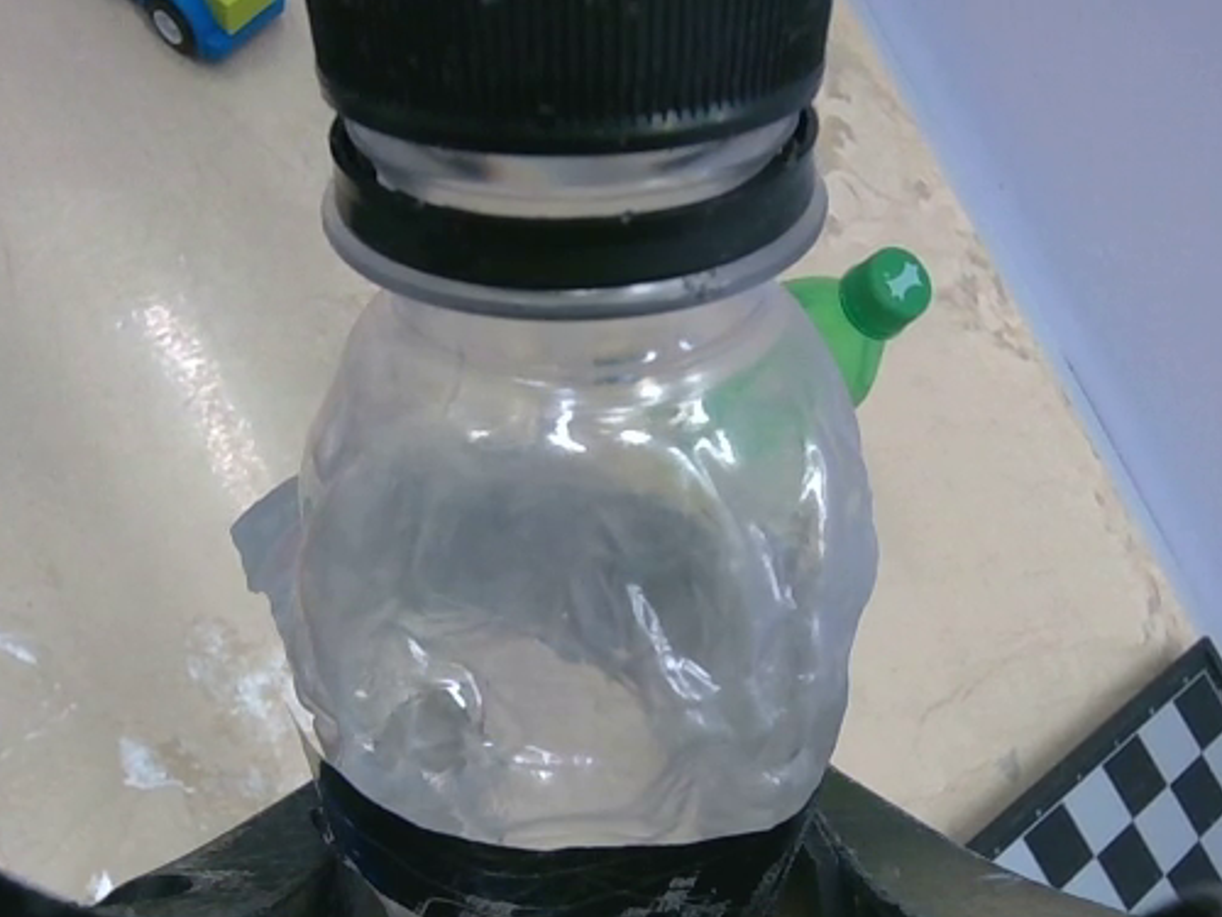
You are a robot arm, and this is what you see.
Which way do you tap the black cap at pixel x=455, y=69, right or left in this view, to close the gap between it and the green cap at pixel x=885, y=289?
right
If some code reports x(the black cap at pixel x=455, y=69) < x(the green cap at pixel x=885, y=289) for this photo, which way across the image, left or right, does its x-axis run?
right
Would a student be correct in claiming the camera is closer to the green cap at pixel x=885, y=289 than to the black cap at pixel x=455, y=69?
no
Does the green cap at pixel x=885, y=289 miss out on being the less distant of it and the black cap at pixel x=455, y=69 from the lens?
yes
